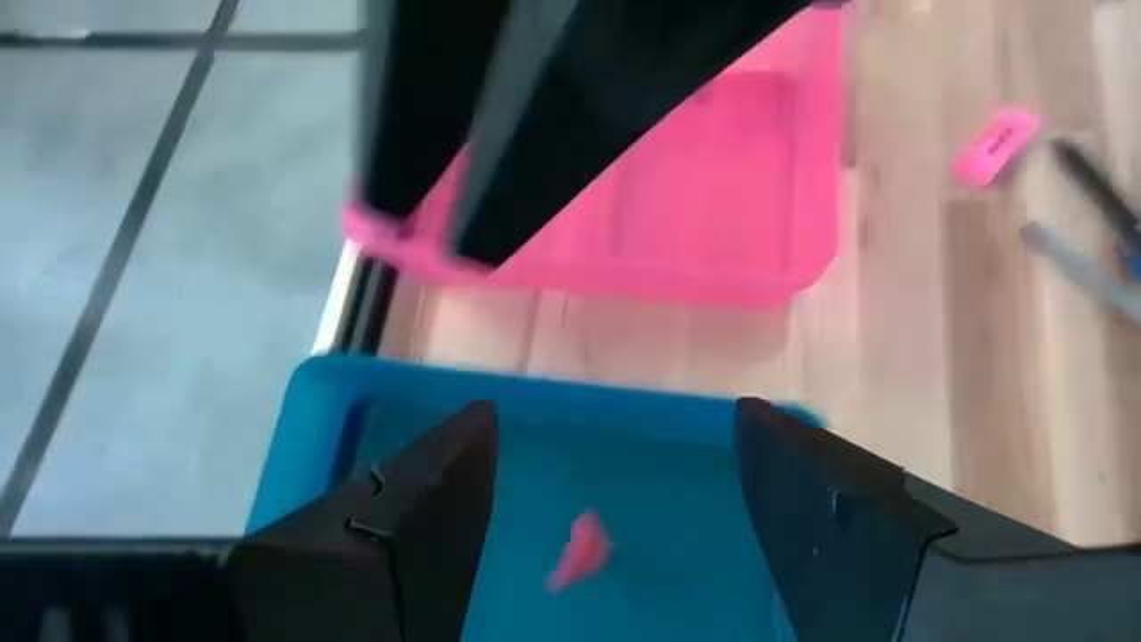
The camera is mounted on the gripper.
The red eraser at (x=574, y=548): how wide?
24 millimeters
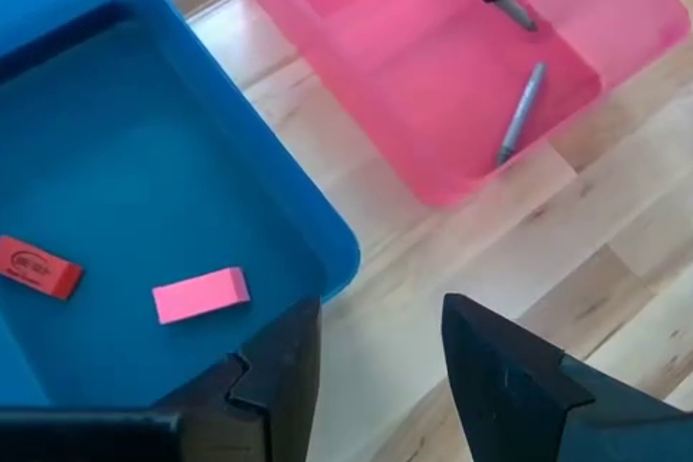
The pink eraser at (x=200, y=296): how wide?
21 millimeters
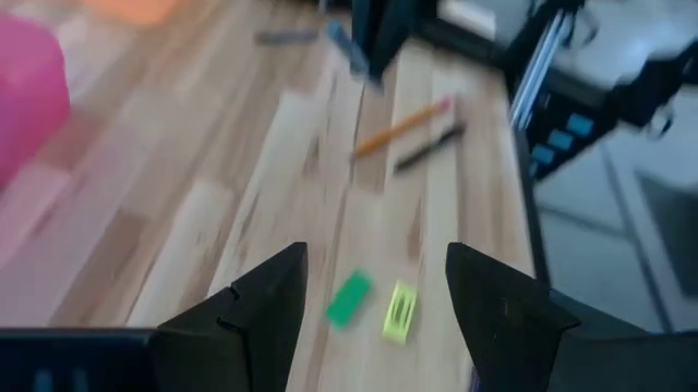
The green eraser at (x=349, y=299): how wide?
23 millimeters
